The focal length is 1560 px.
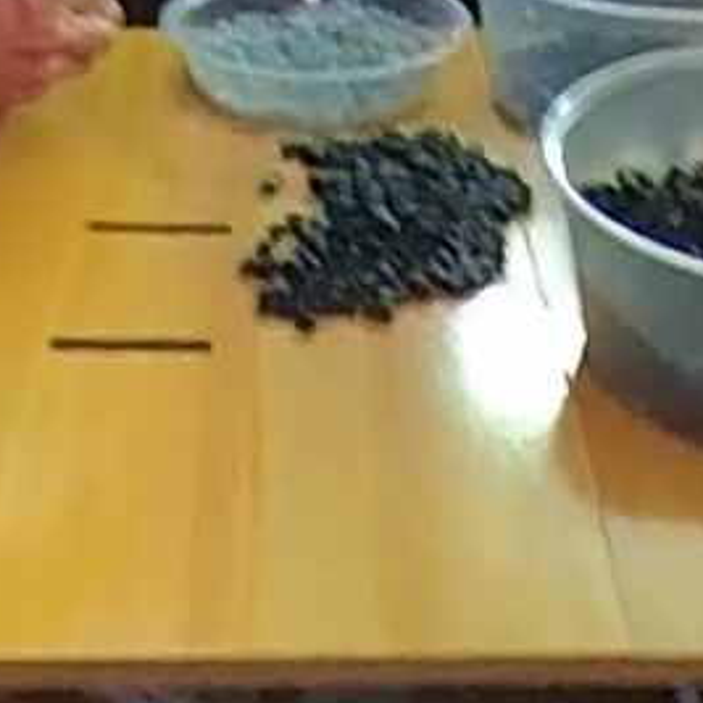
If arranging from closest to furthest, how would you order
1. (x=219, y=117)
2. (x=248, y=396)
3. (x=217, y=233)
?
1. (x=248, y=396)
2. (x=217, y=233)
3. (x=219, y=117)

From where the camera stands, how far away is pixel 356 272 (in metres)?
0.79

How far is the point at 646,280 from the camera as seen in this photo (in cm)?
69.2

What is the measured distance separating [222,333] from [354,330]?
6.4 centimetres

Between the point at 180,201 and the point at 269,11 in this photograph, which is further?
the point at 269,11

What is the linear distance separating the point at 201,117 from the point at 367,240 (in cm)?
20.0

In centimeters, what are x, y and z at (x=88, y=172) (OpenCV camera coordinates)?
(-14.8, -10.0, 87.0)

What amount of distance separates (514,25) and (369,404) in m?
0.38

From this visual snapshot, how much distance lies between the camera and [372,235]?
814 mm

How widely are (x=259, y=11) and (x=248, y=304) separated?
33.7 cm

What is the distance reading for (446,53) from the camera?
3.156ft

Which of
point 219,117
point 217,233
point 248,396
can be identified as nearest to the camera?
point 248,396

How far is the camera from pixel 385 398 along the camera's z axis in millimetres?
748

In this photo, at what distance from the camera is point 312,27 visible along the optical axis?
3.306 feet

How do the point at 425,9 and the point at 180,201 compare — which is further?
the point at 425,9

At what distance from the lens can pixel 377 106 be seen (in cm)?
96.1

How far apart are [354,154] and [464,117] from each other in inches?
4.51

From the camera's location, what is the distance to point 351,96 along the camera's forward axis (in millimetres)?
927

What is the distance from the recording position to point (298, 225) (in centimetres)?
81.5

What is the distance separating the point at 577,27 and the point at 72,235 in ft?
1.35

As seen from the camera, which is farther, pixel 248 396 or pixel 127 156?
pixel 127 156

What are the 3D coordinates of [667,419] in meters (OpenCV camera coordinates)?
(0.135, 0.029, 0.673)

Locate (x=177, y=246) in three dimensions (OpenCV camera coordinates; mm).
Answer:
(-92, -56, 821)
